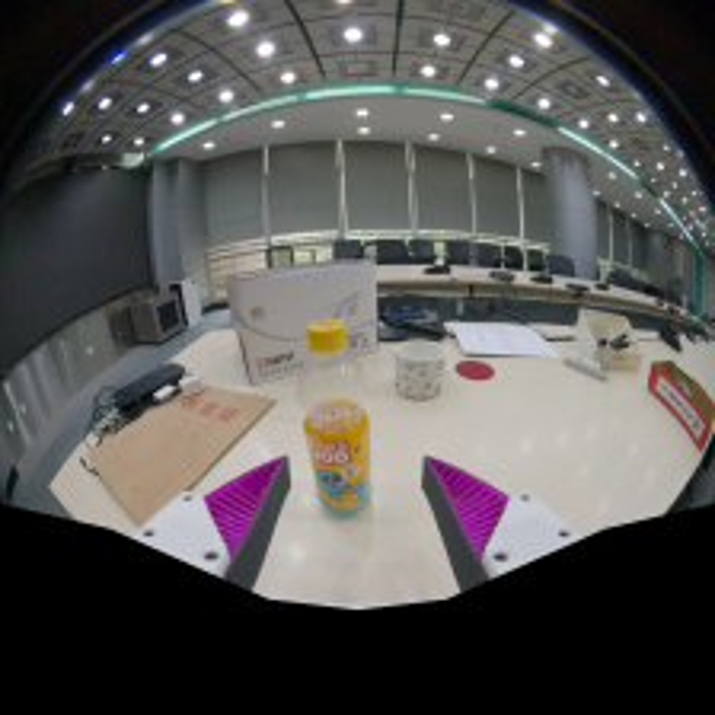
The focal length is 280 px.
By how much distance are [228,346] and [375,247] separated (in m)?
4.359

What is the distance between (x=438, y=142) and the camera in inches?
154.47

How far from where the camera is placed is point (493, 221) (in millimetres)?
5048

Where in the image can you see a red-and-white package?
(681,397)

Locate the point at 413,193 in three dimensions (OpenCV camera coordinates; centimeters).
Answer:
(107.4, -316.7, 467.0)

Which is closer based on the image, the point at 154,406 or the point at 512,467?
the point at 512,467

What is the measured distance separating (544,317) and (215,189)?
5544 millimetres

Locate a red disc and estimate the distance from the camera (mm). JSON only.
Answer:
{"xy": [477, 368], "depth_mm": 585}

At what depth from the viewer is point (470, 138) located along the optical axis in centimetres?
348.7

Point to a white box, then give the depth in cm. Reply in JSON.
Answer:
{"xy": [301, 314], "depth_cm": 55.7}

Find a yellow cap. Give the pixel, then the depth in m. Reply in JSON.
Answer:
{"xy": [323, 336], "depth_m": 0.209}

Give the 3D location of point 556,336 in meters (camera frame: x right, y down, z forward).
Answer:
(0.653, -0.065, 0.742)

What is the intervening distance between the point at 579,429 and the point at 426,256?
5.034m

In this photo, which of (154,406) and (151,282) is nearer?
(154,406)

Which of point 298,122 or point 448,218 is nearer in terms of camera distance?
point 298,122

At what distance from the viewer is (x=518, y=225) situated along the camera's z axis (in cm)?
510.4

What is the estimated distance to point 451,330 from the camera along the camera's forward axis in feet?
2.542

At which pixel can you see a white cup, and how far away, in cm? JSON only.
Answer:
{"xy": [419, 371], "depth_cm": 46.7}

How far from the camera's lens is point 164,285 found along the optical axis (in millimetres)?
3498

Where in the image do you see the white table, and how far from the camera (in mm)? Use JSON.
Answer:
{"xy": [544, 432], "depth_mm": 367}

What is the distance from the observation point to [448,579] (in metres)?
0.190

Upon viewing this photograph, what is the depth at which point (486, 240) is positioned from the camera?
5219mm

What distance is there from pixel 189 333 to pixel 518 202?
701.3 cm
